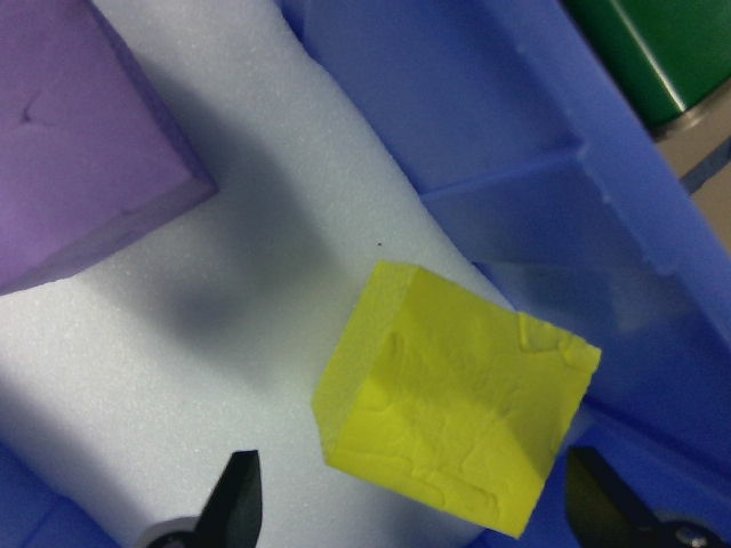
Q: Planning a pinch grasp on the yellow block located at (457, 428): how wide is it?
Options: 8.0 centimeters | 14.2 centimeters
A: 8.0 centimeters
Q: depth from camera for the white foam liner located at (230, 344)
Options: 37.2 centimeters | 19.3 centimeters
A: 19.3 centimeters
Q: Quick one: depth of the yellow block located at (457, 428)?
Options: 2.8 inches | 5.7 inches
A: 5.7 inches
